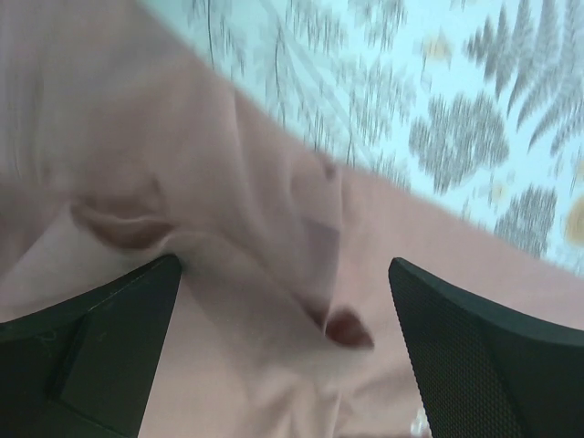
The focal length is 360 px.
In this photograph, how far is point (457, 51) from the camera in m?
0.187

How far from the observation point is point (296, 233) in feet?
0.493

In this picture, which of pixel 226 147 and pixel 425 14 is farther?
pixel 425 14

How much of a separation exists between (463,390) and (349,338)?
108mm

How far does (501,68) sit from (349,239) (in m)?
0.130

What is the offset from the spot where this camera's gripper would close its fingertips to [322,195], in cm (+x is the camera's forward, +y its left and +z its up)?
(0.3, -1.7, 2.9)

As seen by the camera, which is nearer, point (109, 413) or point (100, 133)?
point (109, 413)

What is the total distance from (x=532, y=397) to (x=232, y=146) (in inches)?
4.32

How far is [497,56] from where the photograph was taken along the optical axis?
0.646ft

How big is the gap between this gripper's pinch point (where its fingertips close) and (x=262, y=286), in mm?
17

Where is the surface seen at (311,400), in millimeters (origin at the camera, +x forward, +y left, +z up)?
(193, -15, -96)

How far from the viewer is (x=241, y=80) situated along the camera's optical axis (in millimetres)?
153

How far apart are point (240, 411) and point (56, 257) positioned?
0.406 feet

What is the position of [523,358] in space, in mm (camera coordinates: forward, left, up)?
(65, -44, -25)

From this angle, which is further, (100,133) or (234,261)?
(234,261)

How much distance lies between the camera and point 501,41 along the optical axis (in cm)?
19.6

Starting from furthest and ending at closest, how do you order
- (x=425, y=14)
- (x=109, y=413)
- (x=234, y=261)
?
(x=425, y=14) → (x=234, y=261) → (x=109, y=413)

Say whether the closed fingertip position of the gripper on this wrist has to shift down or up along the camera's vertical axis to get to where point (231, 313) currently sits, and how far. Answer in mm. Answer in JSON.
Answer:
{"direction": "down", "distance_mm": 24}

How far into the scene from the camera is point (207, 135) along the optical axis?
129 mm

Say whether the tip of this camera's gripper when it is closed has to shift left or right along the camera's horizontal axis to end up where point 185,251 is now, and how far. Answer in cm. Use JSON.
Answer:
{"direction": "left", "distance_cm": 3.8}

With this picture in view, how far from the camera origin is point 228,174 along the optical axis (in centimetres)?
13.3

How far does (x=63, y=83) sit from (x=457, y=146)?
193 mm

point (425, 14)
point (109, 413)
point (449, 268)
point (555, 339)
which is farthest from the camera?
point (449, 268)

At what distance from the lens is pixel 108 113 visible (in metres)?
0.125

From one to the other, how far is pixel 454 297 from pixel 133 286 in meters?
0.093

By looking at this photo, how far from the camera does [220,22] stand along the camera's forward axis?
14.5 cm

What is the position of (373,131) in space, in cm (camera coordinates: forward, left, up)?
(18.2, -4.5, 4.6)
